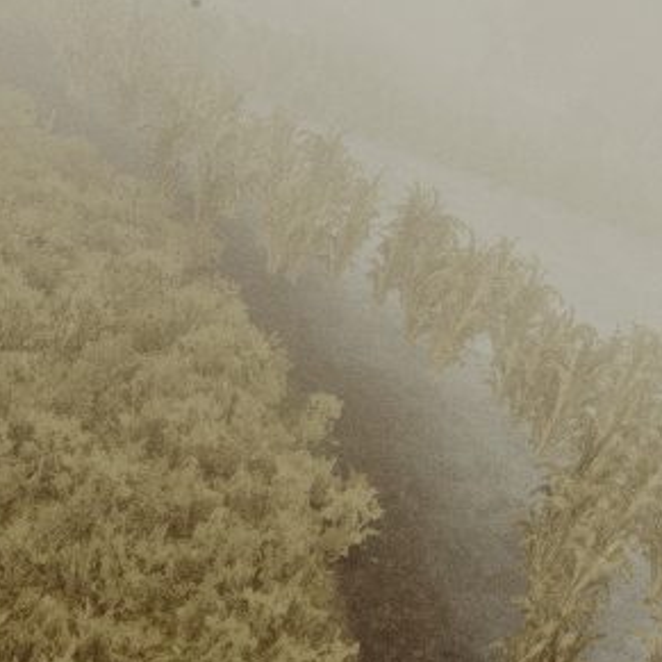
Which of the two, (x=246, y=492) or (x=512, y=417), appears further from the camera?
(x=512, y=417)

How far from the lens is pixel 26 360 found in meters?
7.68

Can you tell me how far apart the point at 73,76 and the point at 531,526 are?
1417 cm

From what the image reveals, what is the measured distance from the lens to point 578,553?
6327 millimetres

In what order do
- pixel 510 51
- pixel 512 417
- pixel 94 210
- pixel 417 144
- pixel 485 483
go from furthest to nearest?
pixel 510 51 → pixel 417 144 → pixel 94 210 → pixel 512 417 → pixel 485 483

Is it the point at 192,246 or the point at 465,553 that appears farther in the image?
the point at 192,246

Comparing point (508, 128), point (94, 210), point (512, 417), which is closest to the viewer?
point (512, 417)

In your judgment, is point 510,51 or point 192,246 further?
point 510,51

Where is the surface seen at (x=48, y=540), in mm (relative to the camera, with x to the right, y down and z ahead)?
(-1964, 1519, 5950)

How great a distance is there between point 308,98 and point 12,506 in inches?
857

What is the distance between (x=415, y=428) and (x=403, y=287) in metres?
3.50

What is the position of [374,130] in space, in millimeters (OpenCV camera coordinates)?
(1626, -6870, 24999)

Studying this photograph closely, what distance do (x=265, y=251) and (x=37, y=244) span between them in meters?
3.77

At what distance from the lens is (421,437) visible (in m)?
9.03

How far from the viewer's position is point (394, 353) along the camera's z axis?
35.6ft

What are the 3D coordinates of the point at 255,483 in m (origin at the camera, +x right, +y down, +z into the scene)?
(-0.61, 1.40, 7.06)

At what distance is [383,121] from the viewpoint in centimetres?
2284

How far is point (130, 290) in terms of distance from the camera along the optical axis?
380 inches

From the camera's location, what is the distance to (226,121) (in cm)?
1416

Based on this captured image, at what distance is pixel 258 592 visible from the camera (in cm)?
573

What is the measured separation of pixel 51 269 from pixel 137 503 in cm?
388
